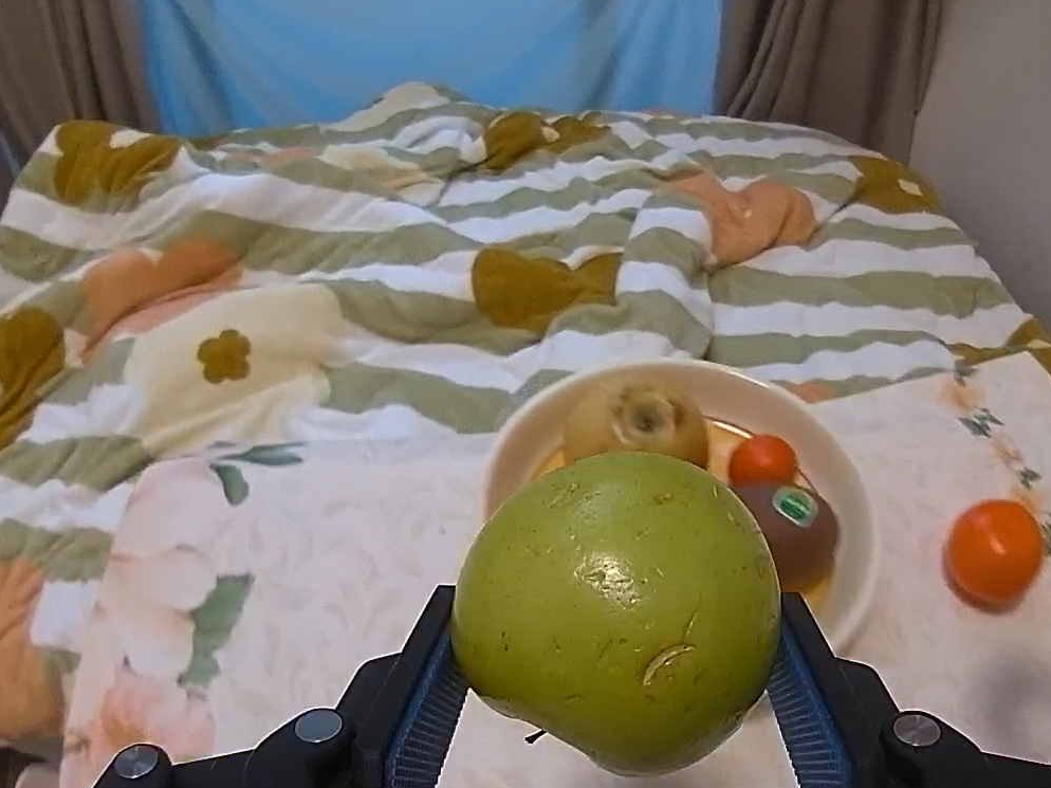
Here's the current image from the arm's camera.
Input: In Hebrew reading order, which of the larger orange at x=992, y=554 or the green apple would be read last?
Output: The green apple
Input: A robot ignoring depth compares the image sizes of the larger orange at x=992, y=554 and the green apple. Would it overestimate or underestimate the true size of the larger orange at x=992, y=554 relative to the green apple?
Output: Underestimate
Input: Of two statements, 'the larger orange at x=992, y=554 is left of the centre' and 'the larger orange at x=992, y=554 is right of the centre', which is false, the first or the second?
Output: The first
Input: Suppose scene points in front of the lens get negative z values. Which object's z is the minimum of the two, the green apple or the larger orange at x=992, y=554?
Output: The larger orange
